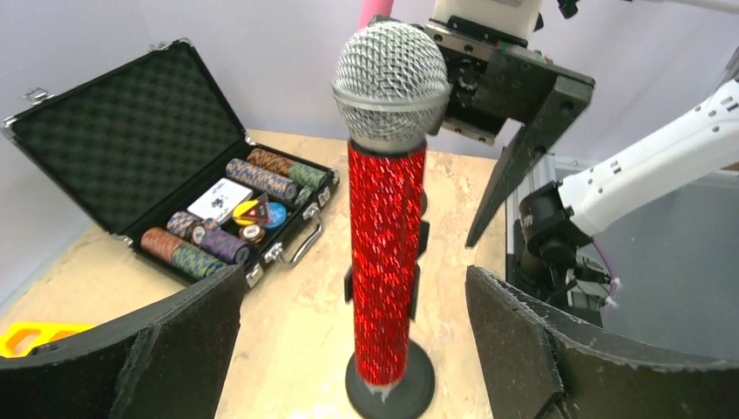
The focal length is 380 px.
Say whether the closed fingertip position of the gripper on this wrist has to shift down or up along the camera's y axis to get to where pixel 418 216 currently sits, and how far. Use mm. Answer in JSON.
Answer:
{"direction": "up", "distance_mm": 23}

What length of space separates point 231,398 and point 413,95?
44.6 cm

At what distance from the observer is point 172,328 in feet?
0.304

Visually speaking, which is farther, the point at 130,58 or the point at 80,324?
the point at 130,58

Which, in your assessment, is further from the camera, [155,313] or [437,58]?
[437,58]

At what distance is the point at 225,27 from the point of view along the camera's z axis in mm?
708

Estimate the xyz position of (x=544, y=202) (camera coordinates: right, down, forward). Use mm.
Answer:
(212, -12, 469)

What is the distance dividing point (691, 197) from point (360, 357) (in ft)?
2.315

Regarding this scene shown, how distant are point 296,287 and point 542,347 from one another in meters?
0.504

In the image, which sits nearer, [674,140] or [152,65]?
[674,140]

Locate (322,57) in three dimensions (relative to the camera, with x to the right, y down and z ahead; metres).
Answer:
(-0.099, -0.293, 0.704)

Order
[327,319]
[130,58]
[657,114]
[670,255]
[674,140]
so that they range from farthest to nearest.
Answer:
[130,58]
[657,114]
[670,255]
[327,319]
[674,140]

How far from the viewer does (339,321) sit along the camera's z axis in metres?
0.517

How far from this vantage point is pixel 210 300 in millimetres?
115

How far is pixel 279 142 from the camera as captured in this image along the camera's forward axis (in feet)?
2.631

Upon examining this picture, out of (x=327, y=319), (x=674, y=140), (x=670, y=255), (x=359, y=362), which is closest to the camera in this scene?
(x=359, y=362)

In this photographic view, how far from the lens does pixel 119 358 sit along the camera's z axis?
0.243ft

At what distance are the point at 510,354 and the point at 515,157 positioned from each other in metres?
0.167

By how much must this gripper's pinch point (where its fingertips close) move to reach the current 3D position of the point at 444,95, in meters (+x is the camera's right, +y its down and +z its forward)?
(0.038, -0.075, 0.014)

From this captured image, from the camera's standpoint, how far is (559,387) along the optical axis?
0.245 feet

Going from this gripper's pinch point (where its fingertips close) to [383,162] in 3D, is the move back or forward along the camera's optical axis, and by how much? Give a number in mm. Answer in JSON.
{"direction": "forward", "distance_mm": 22}

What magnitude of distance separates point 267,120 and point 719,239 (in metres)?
0.870

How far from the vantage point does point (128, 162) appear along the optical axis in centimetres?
58.2

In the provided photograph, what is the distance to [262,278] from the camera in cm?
56.7

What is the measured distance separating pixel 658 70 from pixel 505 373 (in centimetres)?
69.2

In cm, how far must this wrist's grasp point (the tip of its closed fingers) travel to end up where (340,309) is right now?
40.0

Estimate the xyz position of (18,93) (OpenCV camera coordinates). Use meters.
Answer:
(-0.523, -0.174, 0.544)
